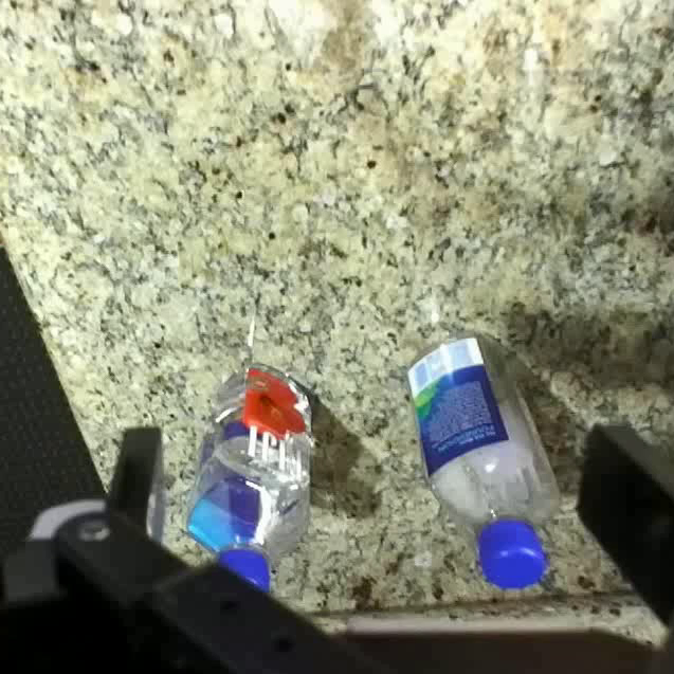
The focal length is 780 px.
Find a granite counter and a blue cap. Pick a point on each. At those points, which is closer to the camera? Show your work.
Granite counter: at (293, 158), depth ~ 46.0 cm
Blue cap: at (511, 552), depth ~ 37.7 cm
Depths: 37.7 < 46.0
Answer: blue cap
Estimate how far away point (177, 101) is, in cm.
44.7
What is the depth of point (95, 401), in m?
0.575
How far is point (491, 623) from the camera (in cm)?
51.9
